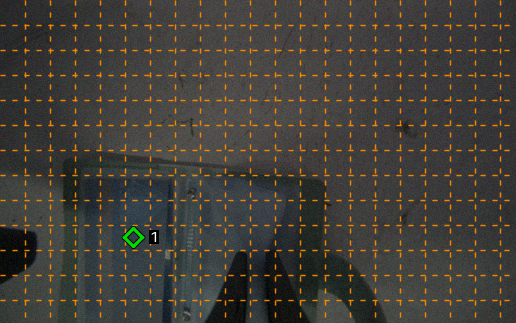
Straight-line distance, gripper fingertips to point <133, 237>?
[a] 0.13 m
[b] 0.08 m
[b] 0.08 m

